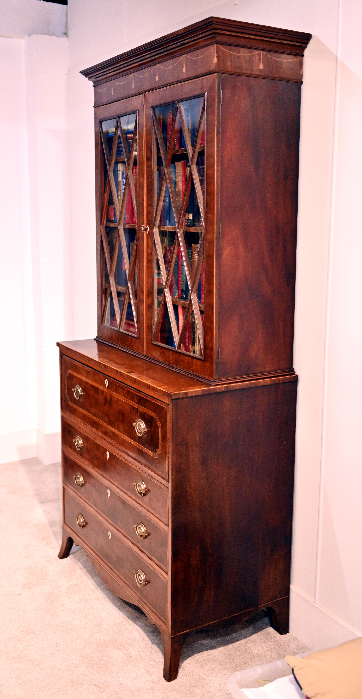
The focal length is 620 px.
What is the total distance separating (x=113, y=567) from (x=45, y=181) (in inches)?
89.9

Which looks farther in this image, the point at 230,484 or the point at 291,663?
the point at 230,484

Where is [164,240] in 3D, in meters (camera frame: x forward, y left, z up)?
(2.10, 0.06, 0.37)

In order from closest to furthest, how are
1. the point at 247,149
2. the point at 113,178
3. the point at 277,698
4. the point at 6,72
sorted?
1. the point at 277,698
2. the point at 247,149
3. the point at 113,178
4. the point at 6,72

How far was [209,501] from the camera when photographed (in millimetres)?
1970

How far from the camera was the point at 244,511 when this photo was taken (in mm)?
2051

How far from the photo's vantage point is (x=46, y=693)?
1933mm

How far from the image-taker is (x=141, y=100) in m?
2.14

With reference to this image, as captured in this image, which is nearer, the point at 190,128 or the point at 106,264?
the point at 190,128

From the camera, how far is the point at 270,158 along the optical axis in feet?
6.23

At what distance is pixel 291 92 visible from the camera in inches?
75.4

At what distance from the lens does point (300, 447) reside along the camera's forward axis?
212 centimetres

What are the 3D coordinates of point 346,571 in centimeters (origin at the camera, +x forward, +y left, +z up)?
(198, -53, -71)

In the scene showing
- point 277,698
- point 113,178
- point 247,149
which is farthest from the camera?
point 113,178

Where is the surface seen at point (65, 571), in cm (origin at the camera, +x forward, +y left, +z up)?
(266, 49, -95)

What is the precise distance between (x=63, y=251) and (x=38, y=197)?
1.10ft

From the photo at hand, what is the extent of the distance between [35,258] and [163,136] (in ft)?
6.25

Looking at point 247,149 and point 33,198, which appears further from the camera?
point 33,198

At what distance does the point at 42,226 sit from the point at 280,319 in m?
2.10

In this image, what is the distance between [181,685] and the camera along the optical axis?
197 centimetres

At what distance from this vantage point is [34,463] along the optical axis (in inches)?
153

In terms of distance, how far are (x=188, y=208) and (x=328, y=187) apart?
0.44m

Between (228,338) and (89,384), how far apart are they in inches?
29.8
